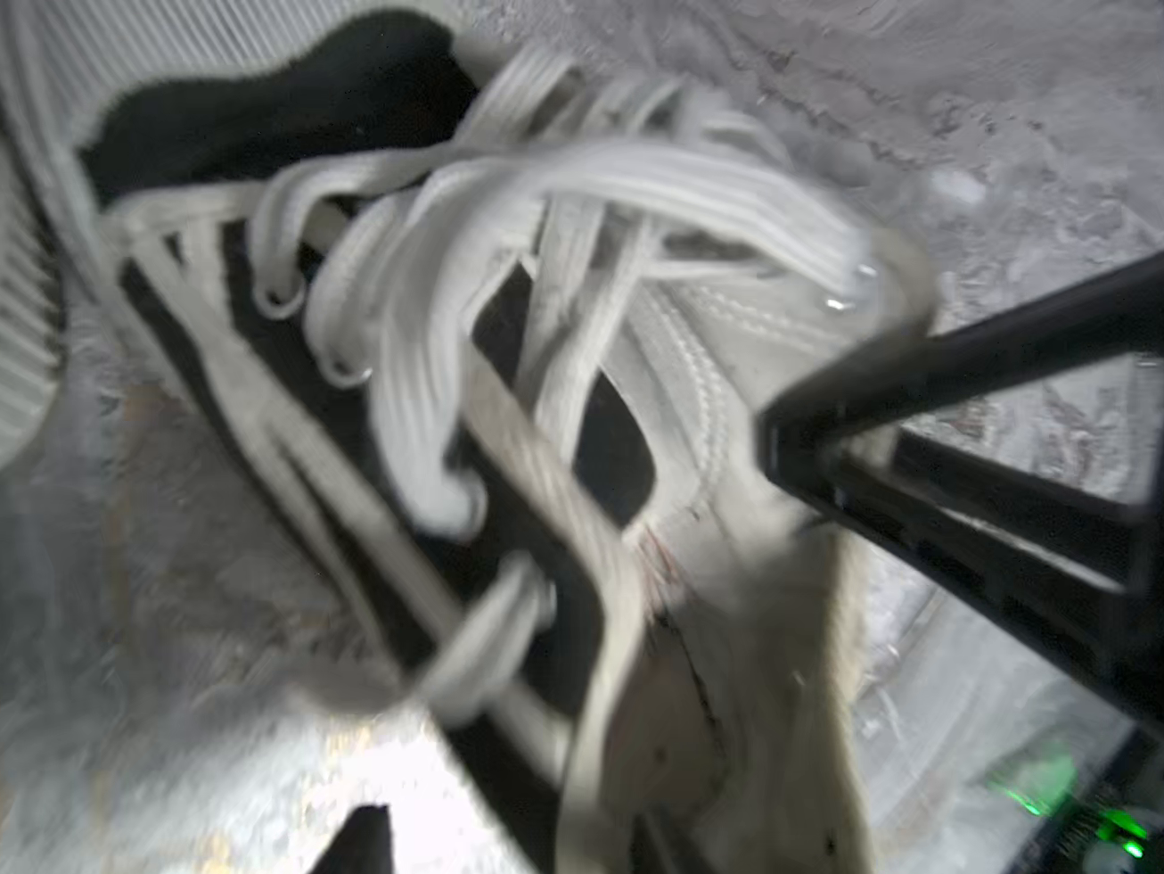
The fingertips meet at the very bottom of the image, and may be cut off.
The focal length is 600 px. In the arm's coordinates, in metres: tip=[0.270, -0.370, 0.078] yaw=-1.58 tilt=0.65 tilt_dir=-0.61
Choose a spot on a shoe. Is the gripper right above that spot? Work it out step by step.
Shoe: pixel (709, 391)
Spot straight below the gripper: (420, 732)
Offset right in the picture ≈ 0.045 m
Offset up in the picture ≈ 0.073 m
Picture right, in the arm's axes = (cos(yaw), sin(yaw)) = (cos(-1.58), sin(-1.58)) = (-0.009, -1.000)
Picture up, in the arm's axes = (-sin(yaw), cos(yaw)) = (1.000, -0.009)
Move = offset right * picture right + offset up * picture up = 0.045 * (-0.009, -1.000) + 0.073 * (1.000, -0.009) = (0.073, -0.046) m
New position = tip + move = (0.270, -0.370) + (0.073, -0.046) = (0.343, -0.416) m
Distance to move = sqrt(0.073^2 + (-0.046)^2) = 0.086 m
Lined up (within 0.02 m)? 0.086 >= 0.02, so no
